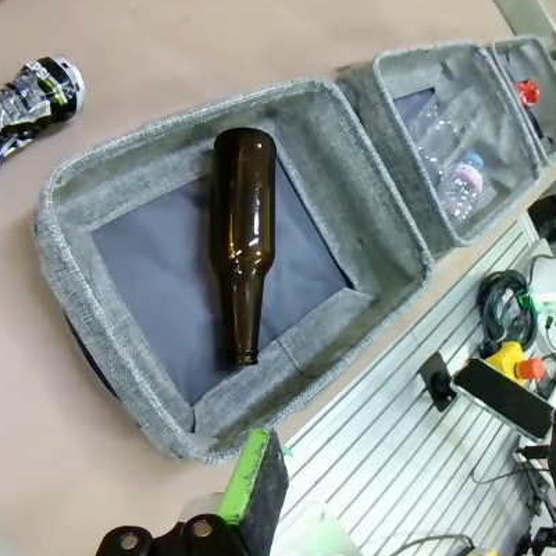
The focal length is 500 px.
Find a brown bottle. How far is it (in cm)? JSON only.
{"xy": [242, 184], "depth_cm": 39.8}
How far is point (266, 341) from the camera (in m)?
0.433
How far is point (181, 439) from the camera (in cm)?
30.0
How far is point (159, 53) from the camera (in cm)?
42.4
